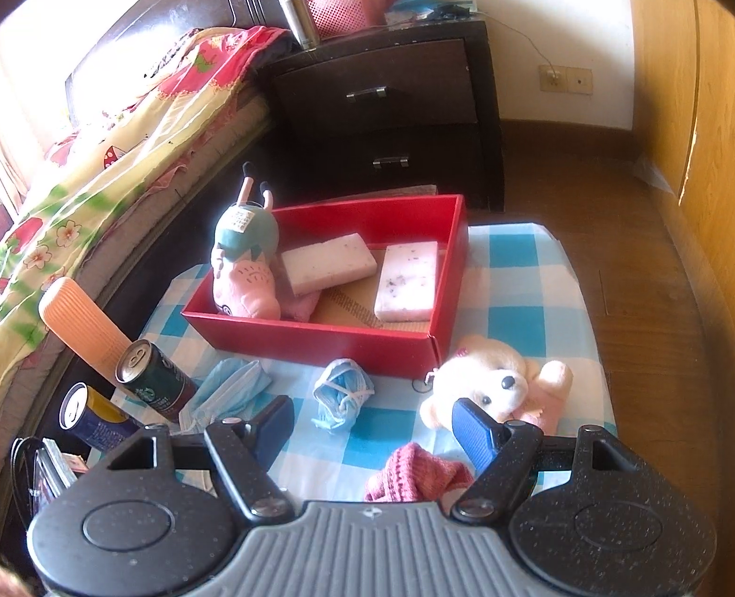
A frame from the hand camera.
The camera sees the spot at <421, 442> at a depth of 27 cm.
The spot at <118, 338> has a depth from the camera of 33 cm.
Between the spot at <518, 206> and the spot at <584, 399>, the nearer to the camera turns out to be the spot at <584, 399>.
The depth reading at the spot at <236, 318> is 33 cm.
